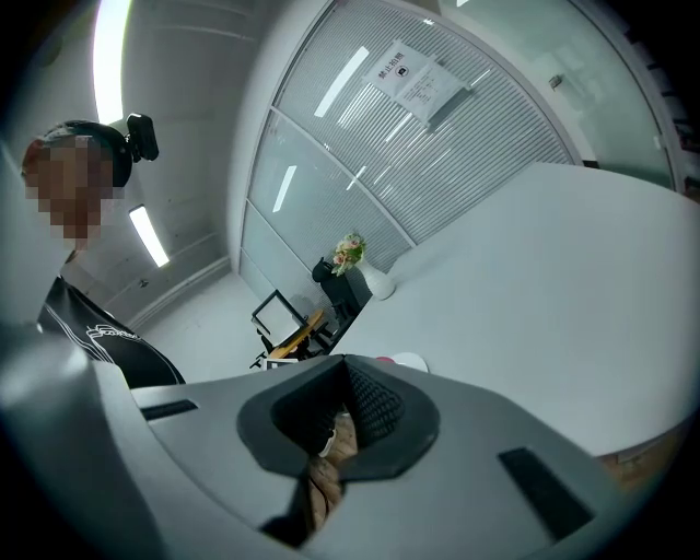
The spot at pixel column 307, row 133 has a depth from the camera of 99.9 cm.
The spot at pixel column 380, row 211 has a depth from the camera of 108.7 cm.
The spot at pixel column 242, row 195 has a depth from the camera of 180.6 cm.
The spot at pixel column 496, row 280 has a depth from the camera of 28.5 cm.
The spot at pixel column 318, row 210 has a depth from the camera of 135.9 cm.
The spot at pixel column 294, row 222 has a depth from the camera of 160.0 cm.
